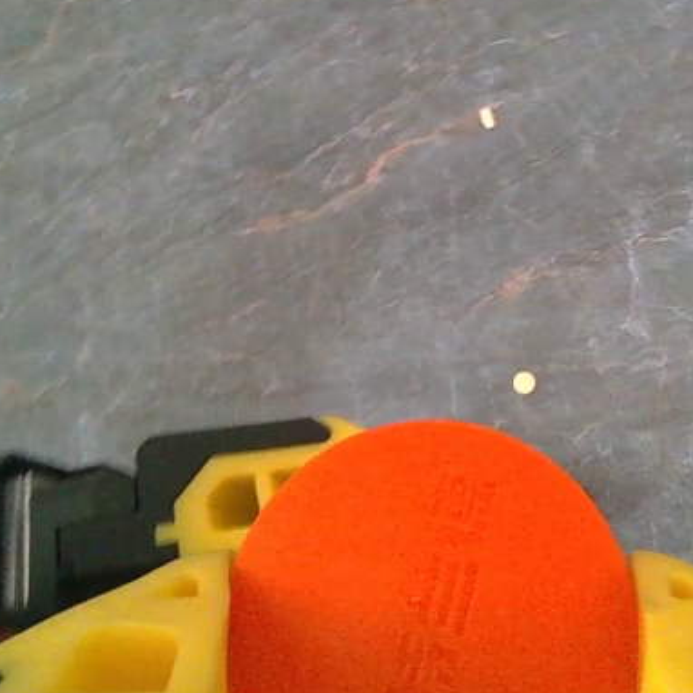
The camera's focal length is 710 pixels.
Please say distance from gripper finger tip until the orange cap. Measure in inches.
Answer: 0.6
